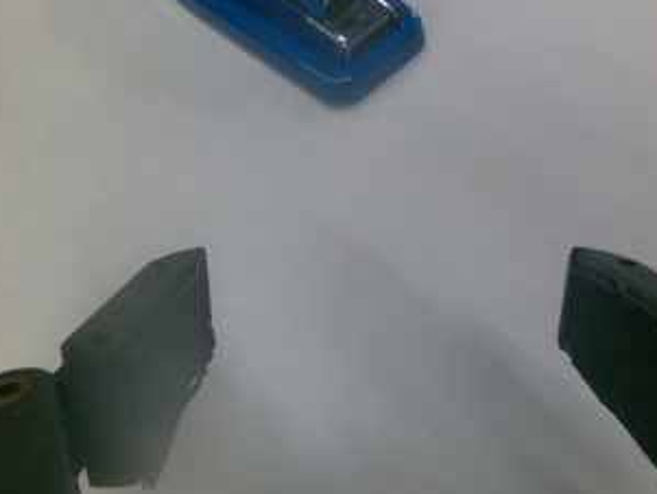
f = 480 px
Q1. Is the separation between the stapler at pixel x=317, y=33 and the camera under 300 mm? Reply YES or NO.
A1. YES.

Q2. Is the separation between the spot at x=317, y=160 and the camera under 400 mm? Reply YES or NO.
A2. YES.

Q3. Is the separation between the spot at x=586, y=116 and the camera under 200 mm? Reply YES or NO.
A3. YES.

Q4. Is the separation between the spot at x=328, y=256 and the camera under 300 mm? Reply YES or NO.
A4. YES.

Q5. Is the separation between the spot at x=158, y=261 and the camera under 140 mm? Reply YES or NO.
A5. YES.

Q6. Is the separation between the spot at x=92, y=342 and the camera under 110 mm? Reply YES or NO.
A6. YES.

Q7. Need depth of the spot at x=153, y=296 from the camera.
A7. About 79 mm.

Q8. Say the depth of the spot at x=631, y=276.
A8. About 78 mm.

